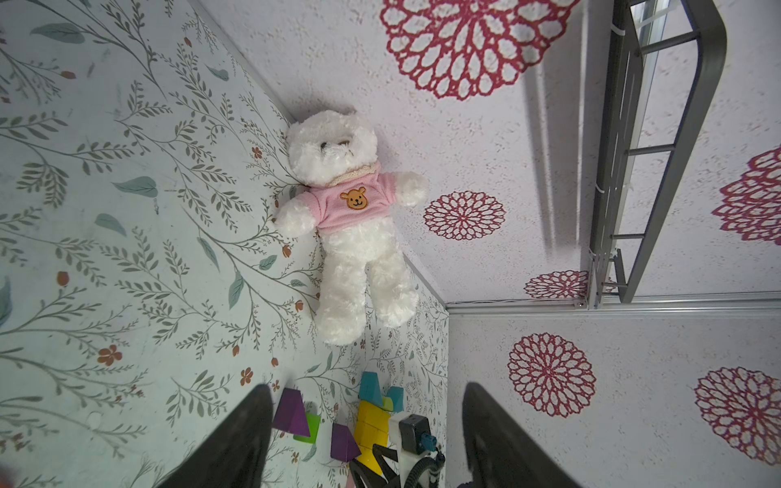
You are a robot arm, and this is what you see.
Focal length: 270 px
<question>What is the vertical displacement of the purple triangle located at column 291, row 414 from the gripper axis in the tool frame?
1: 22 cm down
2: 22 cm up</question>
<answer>1</answer>
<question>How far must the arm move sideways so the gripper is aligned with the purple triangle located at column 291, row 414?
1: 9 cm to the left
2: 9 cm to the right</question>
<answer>1</answer>
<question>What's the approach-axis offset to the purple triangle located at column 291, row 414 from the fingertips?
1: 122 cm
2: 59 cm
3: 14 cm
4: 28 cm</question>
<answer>3</answer>
